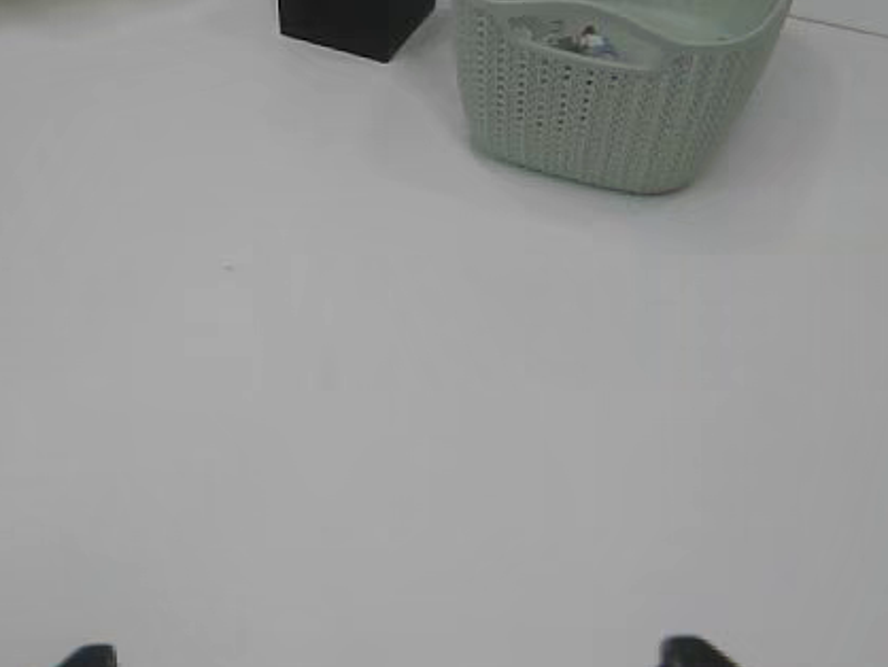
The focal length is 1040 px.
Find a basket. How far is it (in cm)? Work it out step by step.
Pixel: (598, 83)
Endpoints: (462, 88), (753, 88)
Size in the image = 753 - 462 = 291 px
True size ≈ 13.7 cm
Distance from the camera = focal length × true size / size in the image = 1040 × 13.7 / 291 = 49.0 cm
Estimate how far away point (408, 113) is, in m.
0.573
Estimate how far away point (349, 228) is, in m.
0.512
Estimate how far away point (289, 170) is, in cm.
54.1
